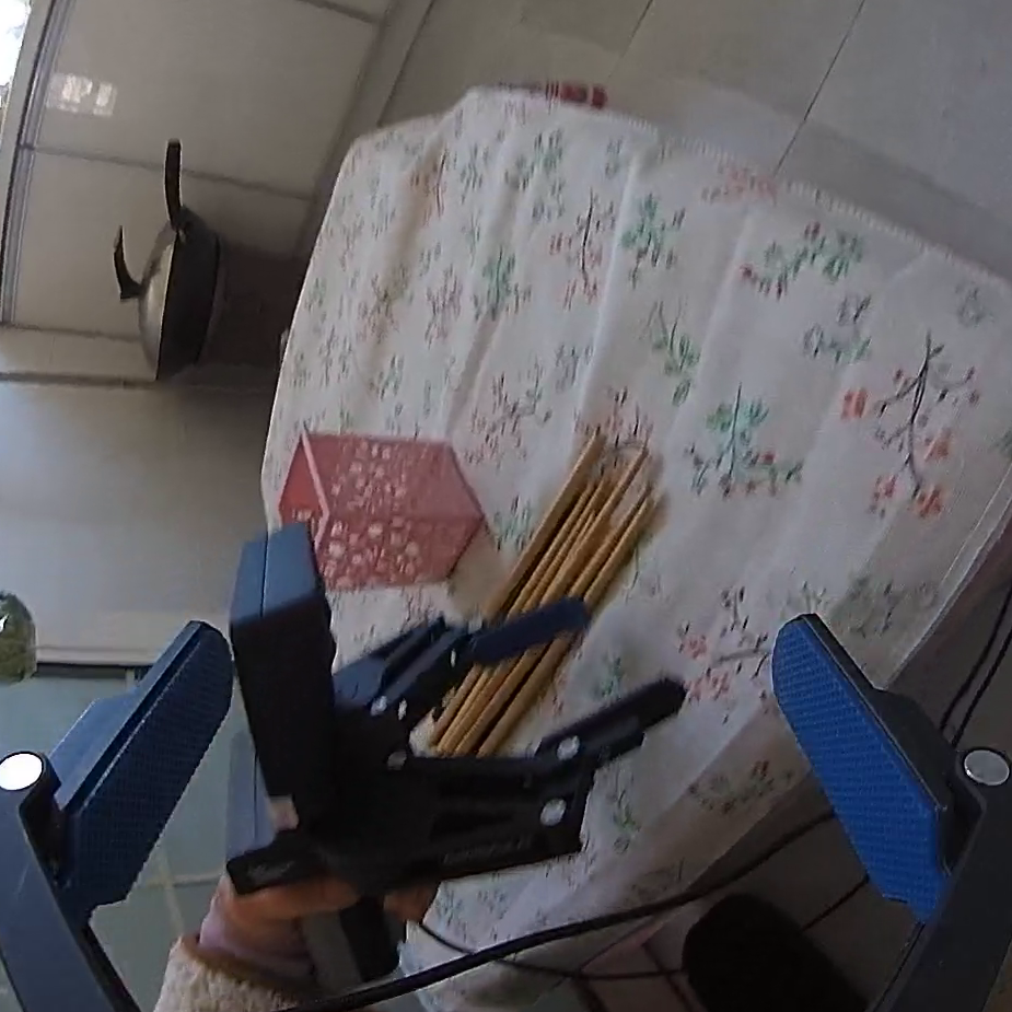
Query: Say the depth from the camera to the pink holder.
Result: 37.2 centimeters.
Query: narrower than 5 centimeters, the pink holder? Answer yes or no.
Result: No.
